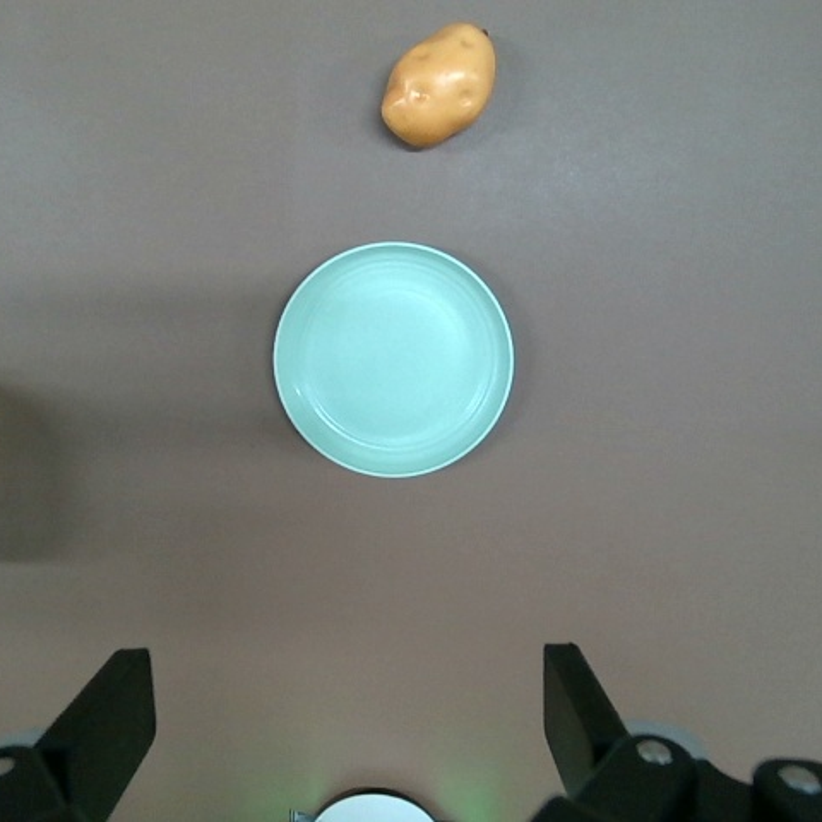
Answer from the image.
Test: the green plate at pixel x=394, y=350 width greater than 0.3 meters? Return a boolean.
false
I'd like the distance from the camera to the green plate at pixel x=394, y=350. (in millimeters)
Estimated at 558 millimeters.
